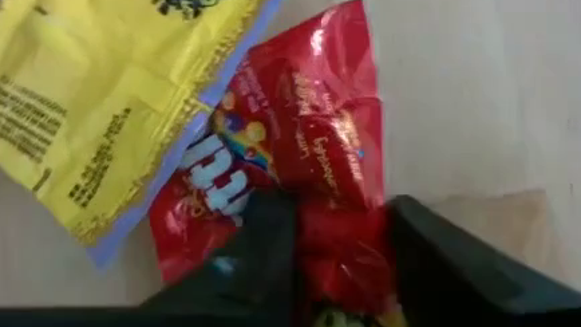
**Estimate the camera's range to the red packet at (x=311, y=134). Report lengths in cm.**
8.7 cm

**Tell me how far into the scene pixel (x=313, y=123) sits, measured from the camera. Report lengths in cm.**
8.6 cm

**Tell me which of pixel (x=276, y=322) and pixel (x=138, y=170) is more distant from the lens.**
pixel (x=138, y=170)

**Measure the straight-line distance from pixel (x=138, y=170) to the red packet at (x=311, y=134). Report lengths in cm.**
3.9 cm

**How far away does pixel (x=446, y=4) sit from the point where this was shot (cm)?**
10.1 cm

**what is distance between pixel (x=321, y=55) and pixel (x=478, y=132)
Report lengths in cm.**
4.1 cm

